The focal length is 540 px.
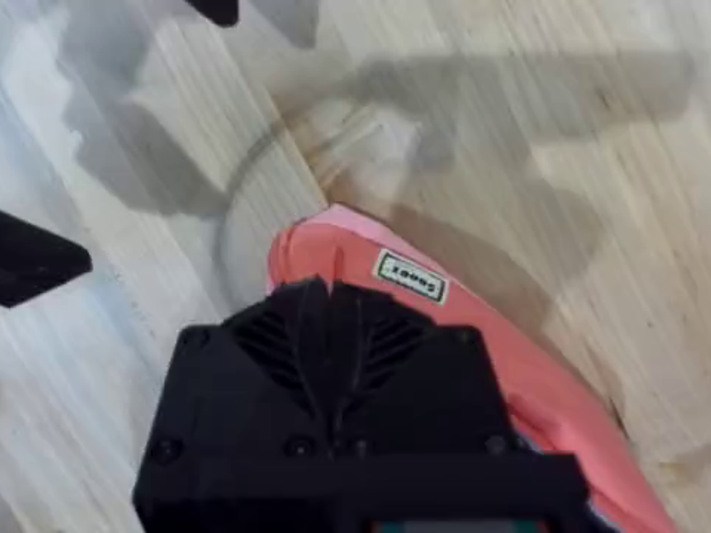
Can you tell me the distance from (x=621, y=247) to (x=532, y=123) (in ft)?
0.26

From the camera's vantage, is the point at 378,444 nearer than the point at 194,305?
Yes

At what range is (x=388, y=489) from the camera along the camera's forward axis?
0.349ft

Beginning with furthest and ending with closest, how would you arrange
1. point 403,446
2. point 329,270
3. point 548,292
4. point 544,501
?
1. point 548,292
2. point 329,270
3. point 403,446
4. point 544,501

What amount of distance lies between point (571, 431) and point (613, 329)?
0.345ft

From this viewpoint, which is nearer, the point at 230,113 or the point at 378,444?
the point at 378,444

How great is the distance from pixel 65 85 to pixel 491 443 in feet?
0.96

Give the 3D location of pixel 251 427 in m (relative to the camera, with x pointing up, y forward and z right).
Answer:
(-0.040, 0.135, -0.026)

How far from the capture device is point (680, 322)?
29.6 cm

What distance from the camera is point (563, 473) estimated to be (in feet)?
0.35

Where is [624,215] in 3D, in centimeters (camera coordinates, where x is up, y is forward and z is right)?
(2.6, 28.4, 13.7)

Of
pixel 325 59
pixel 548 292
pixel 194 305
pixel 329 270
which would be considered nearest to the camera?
pixel 329 270

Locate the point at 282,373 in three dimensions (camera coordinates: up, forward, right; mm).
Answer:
(-31, 156, -21)

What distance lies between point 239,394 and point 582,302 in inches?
8.60

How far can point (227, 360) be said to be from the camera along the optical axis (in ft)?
0.51

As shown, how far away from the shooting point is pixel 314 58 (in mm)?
279

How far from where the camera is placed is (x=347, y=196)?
0.974ft

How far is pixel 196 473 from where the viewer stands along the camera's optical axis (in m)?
0.12

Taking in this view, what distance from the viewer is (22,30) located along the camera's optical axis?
0.29 m

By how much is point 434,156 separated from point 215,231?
13.1 centimetres

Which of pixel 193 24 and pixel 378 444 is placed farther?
pixel 193 24

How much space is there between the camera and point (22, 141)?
309 mm
